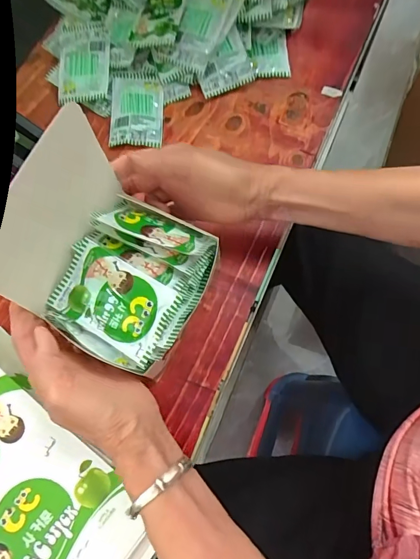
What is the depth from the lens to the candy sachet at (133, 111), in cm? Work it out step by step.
Edges: (136, 76), (136, 146)
True size across the line of sight ≈ 9.0 cm
Size in pixels = 146 - 76 = 70 px
Focal length ≈ 400 px
Distance = focal length · true size / size in pixels = 400 · 9.0 / 70 = 51.4 cm
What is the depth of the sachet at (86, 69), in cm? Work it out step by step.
Edges: (83, 24), (83, 102)
True size across the line of sight ≈ 10.3 cm
Size in pixels = 102 - 24 = 78 px
Distance = focal length · true size / size in pixels = 400 · 10.3 / 78 = 52.8 cm
